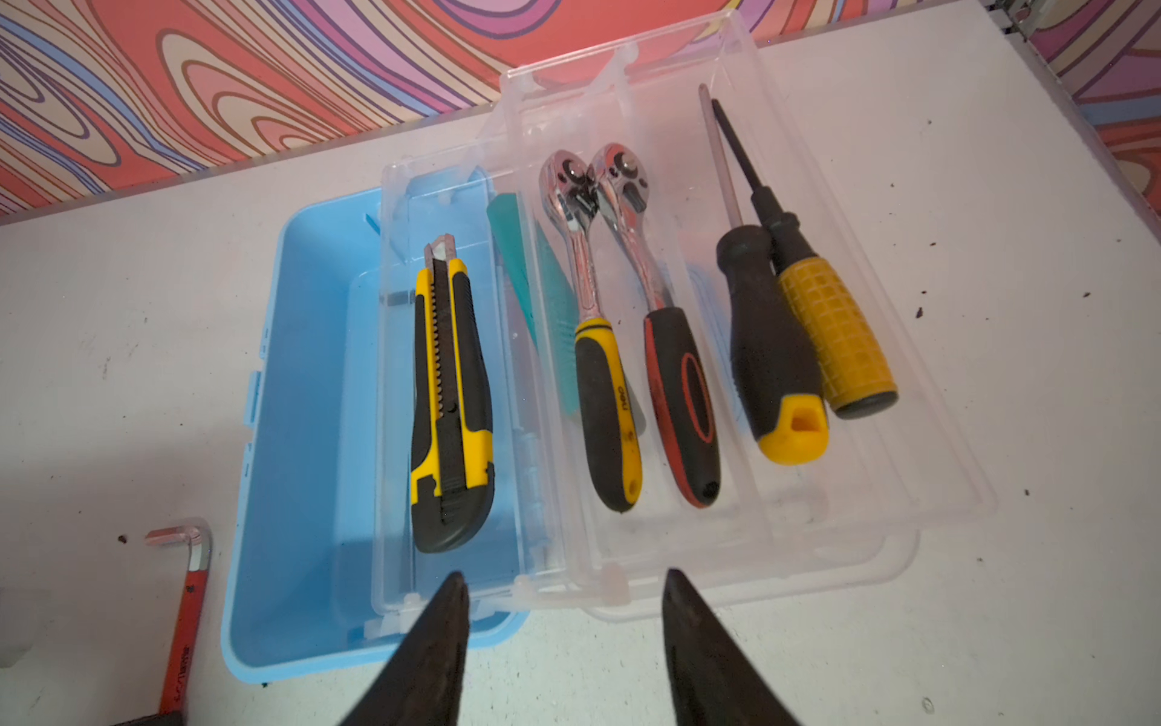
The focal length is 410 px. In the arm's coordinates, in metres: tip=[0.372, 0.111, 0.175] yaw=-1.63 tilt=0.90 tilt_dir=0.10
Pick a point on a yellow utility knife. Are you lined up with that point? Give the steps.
Yellow utility knife: at (448, 402)
Going straight down, the gripper lands at: (606, 570)
Gap right in the picture ≈ -0.066 m
Gap up in the picture ≈ 0.072 m
Picture right, in the arm's axes = (cos(yaw), sin(yaw)) = (cos(-1.63), sin(-1.63)) = (-0.059, -0.998)
Picture up, in the arm's axes = (-sin(yaw), cos(yaw)) = (0.998, -0.059)
Move = gap right · picture right + gap up · picture up = -0.066 · (-0.059, -0.998) + 0.072 · (0.998, -0.059) = (0.076, 0.062) m
Target = tip + move = (0.372, 0.111) + (0.076, 0.062) = (0.448, 0.173) m
Distance to move = √(0.076² + 0.062²) = 0.098 m
Lined up (within 0.02 m)? 0.098 ≥ 0.02, so no
